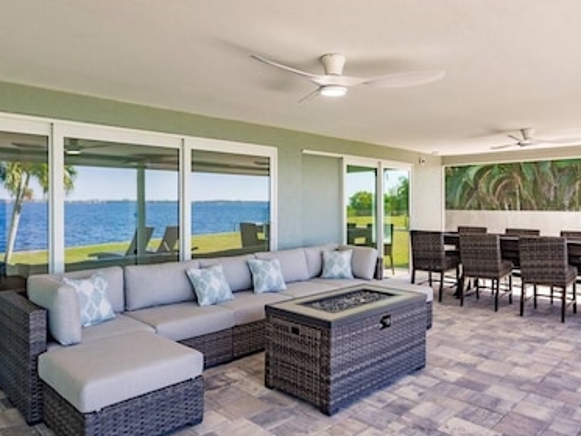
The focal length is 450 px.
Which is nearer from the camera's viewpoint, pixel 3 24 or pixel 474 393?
pixel 3 24

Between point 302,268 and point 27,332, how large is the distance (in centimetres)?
314

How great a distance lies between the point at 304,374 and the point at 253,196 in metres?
2.88

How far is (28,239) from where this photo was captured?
13.1 ft

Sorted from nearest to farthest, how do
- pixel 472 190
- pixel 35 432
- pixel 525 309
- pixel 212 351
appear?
pixel 35 432 → pixel 212 351 → pixel 525 309 → pixel 472 190

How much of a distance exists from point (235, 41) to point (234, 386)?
2595mm

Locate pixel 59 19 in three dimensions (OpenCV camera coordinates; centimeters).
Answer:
(-129, -112, 253)

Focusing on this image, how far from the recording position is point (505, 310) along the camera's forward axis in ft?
19.7

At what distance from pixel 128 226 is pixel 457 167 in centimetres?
733

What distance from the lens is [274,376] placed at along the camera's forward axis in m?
3.51

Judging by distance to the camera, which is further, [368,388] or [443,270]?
[443,270]

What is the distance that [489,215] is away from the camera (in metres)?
9.17

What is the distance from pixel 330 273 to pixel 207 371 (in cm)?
217

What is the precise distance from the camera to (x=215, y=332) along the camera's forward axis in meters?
4.00

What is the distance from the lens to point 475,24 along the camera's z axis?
2494 millimetres

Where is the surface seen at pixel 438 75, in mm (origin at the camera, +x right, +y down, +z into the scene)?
(961, -923, 2821)

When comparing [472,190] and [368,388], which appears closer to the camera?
[368,388]

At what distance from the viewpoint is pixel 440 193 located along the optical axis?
376 inches

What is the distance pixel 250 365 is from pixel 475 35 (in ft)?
10.5

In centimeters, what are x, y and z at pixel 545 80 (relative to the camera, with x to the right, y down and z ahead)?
(213, -115, 359)

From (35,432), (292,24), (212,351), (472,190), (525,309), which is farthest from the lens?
(472,190)

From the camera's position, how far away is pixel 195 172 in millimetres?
5095

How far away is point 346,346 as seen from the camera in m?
3.18
